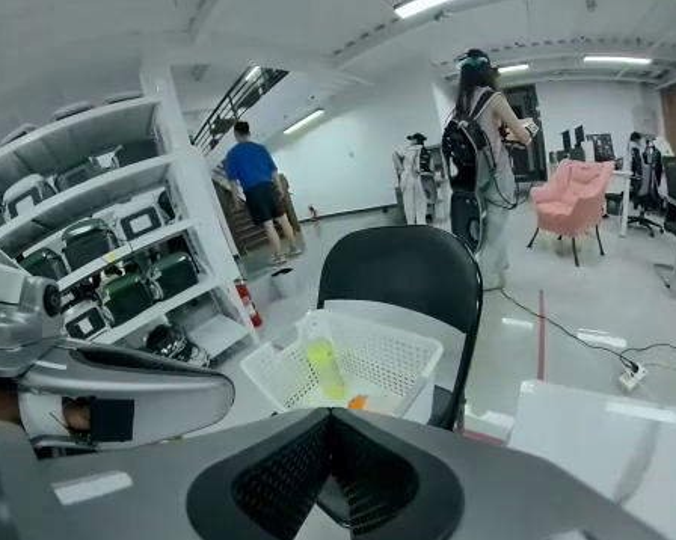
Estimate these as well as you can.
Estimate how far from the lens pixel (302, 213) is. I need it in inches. 235.8
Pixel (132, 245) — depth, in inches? 40.1
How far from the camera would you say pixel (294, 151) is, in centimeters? 532.9
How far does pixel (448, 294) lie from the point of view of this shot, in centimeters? 41.4
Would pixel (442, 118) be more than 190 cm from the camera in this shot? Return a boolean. true
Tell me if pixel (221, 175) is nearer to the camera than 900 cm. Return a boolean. true
